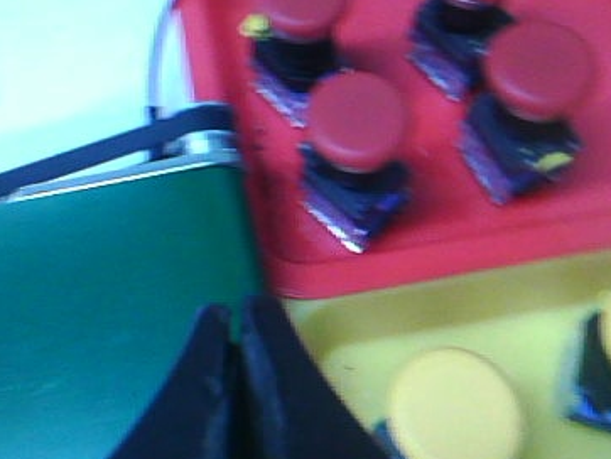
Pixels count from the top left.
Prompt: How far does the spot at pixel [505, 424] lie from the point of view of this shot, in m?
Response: 0.246 meters

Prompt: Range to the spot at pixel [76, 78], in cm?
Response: 38.2 centimeters

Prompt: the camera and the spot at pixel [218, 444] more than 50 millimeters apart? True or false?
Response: true

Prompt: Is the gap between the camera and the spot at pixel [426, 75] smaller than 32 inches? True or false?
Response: true

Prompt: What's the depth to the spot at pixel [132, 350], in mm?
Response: 263 millimeters

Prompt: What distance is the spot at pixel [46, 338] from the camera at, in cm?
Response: 26.4 centimeters

